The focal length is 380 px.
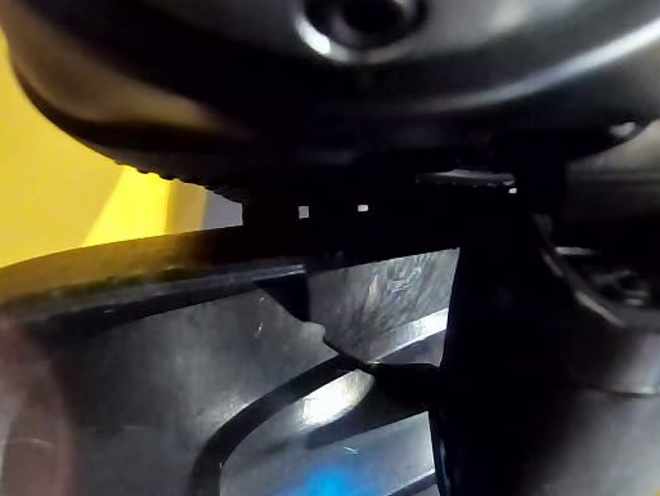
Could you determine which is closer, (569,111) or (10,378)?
(569,111)

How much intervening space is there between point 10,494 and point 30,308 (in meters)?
0.04

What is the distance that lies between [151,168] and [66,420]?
49 mm

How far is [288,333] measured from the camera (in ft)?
0.28

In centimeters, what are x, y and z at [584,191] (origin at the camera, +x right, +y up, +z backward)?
(3.3, 0.7, -4.9)

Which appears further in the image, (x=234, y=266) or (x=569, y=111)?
(x=234, y=266)

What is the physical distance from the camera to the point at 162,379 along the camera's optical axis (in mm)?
79

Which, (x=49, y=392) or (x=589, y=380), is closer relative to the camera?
(x=589, y=380)

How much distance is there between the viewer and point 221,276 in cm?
7.5

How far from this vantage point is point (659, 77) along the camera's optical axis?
40 mm

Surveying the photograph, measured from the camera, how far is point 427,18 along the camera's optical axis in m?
0.04

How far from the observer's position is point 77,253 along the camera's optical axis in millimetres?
81

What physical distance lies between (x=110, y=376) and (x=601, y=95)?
8.9cm

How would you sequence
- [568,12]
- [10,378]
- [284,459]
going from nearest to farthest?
[568,12] → [10,378] → [284,459]

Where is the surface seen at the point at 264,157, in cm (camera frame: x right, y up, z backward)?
(-0.9, 1.3, -5.8)

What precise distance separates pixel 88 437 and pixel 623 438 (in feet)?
0.30

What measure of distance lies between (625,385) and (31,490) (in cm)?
10.1

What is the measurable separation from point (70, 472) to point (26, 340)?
3.0 cm

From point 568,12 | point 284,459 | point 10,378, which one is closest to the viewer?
point 568,12

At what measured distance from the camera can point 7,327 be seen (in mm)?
65

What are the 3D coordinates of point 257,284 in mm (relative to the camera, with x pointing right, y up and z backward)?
(-14, -7, -77)

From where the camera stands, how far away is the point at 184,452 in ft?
0.28

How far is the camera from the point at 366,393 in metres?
0.10
